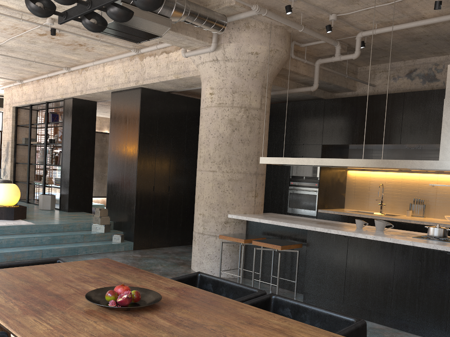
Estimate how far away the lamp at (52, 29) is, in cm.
673.1
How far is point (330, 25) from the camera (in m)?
6.213
